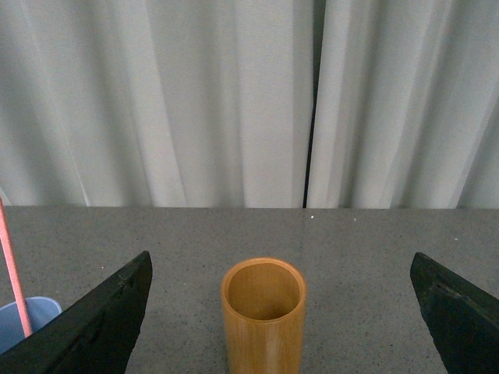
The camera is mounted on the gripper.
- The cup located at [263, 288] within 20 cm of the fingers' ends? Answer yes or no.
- no
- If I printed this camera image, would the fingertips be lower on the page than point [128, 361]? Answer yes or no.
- no
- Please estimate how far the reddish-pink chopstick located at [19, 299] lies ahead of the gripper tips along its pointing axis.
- about 12.7 cm
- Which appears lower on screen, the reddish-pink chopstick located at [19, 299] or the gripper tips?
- the reddish-pink chopstick located at [19, 299]
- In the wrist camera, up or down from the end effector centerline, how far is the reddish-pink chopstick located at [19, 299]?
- down 16.9 cm
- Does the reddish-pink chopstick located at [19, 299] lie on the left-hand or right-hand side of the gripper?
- left
